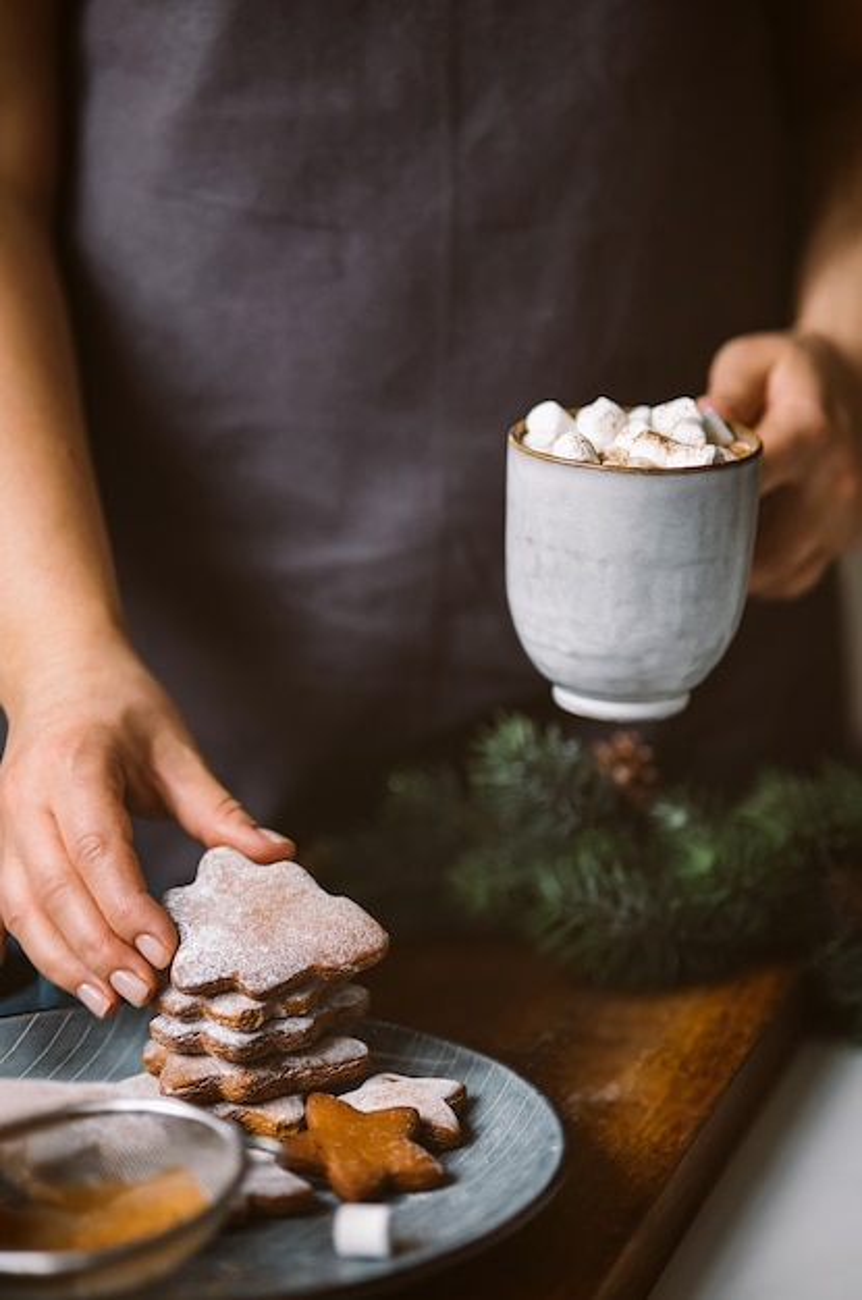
Operator: Depth comparison between the gingerbread cookie at (256, 1074) and the pine cone: which is farther? Tell me briefly.
Robot: Looks like the pine cone.
Operator: What's the actual width across the white ceramic mug? Tell me briefly.
Robot: About 85 mm, judging by the image.
Operator: From where this photo was taken, how far away is the white ceramic mug? Tell me briefly.
Robot: Roughly 902 mm from the viewpoint.
